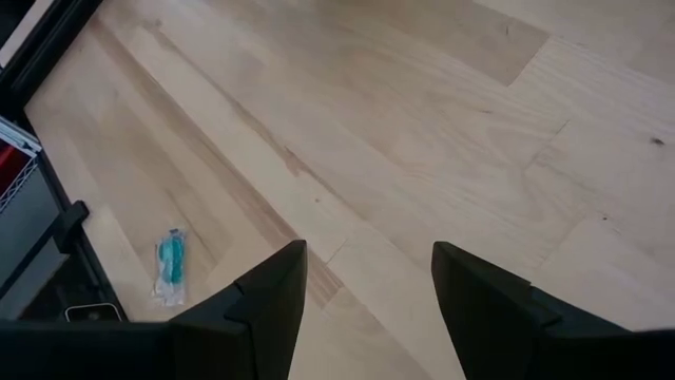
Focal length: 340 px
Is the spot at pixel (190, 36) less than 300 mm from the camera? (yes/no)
No

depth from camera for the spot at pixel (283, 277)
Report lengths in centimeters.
I'd say 7.6 cm.

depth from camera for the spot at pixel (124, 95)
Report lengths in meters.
0.426 m from the camera.

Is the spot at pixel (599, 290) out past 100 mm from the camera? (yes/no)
Yes

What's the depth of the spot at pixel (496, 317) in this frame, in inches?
About 2.8 in from the camera.

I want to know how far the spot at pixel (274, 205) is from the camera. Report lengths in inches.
Its depth is about 11.7 in.

